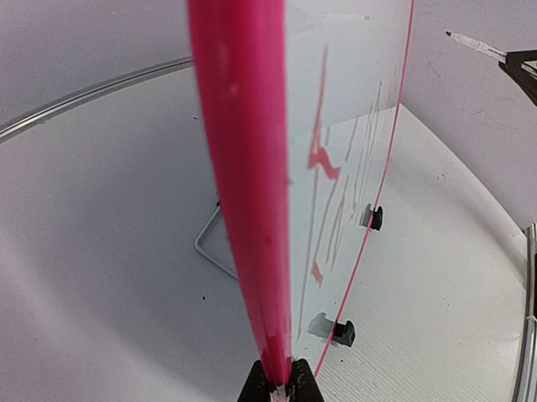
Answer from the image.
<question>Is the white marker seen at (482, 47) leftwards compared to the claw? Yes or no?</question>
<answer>No</answer>
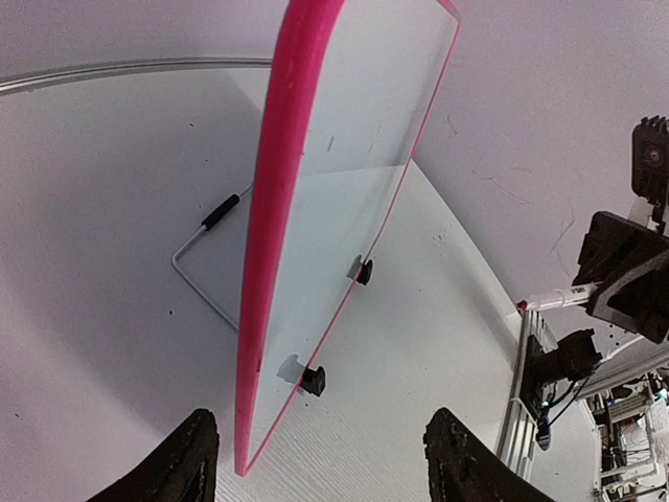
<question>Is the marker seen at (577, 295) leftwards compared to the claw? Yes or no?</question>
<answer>No</answer>
